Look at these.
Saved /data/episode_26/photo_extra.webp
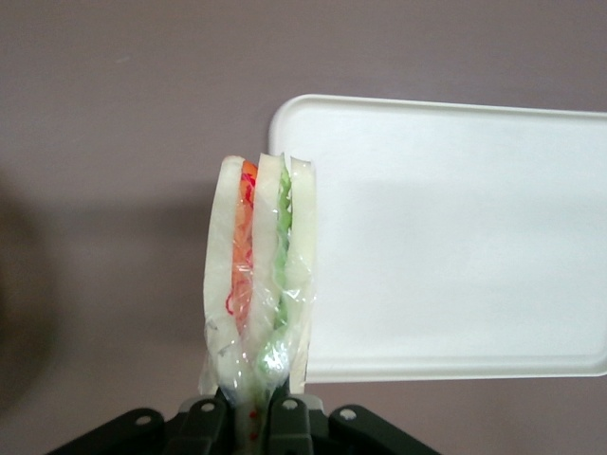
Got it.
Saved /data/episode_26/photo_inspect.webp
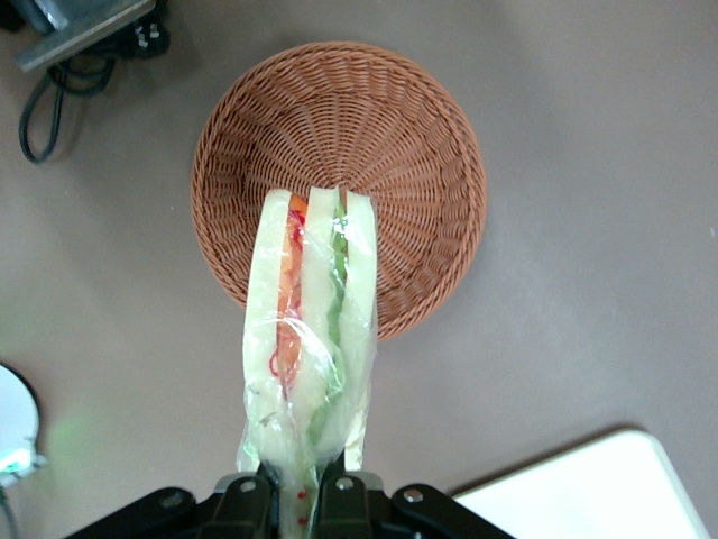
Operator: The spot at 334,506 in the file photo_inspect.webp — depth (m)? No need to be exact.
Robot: 0.10
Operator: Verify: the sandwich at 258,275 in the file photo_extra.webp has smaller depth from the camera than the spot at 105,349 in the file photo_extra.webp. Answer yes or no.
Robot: yes
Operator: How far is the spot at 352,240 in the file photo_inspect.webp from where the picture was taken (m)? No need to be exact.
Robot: 0.15
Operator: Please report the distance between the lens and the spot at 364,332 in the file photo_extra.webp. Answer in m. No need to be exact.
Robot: 0.36
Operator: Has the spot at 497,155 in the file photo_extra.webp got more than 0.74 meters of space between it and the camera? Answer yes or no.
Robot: no
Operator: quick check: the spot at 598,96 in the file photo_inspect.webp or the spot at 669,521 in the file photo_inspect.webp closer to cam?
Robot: spot at 598,96 in the file photo_inspect.webp
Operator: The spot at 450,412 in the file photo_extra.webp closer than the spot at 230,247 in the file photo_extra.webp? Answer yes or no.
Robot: no
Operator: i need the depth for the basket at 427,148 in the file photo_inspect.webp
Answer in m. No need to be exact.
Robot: 0.44
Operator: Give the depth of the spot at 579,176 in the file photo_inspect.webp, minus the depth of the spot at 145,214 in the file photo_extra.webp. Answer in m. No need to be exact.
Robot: 0.11
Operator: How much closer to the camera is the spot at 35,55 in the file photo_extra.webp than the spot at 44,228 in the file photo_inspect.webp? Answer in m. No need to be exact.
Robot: 0.23
